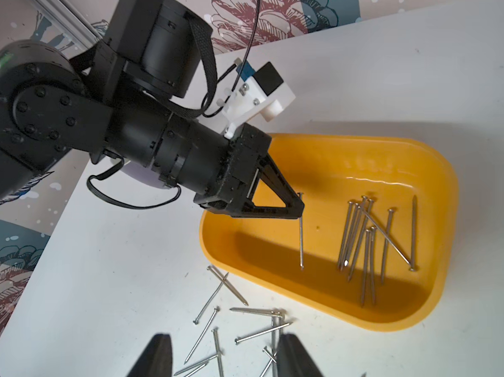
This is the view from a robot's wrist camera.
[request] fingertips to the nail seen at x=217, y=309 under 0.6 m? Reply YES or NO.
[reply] YES.
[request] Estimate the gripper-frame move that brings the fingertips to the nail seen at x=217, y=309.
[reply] Left by 0.008 m, down by 0.206 m and forward by 0.197 m.
